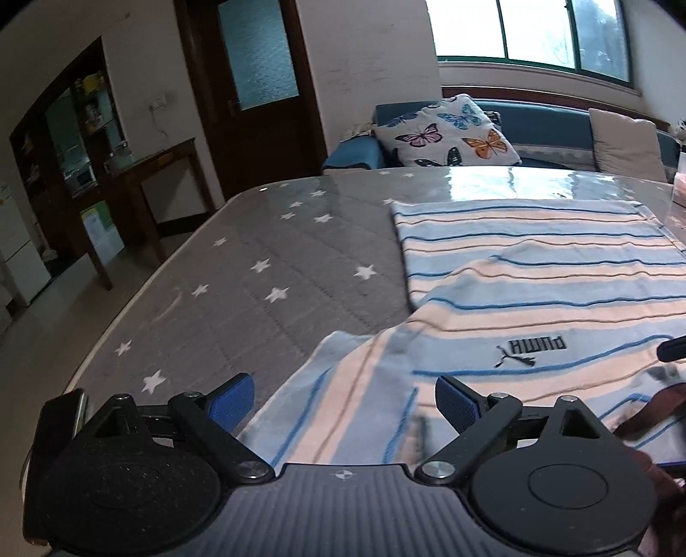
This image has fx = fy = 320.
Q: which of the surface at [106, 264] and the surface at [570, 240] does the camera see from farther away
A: the surface at [106, 264]
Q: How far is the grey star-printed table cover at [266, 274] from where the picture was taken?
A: 35.1 centimetres
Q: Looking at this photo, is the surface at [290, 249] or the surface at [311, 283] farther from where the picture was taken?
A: the surface at [290, 249]
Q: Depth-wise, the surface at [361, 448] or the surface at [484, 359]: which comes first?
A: the surface at [361, 448]
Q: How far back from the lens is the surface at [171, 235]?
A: 251.0 centimetres
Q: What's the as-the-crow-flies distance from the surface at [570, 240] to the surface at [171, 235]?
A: 289.4 centimetres
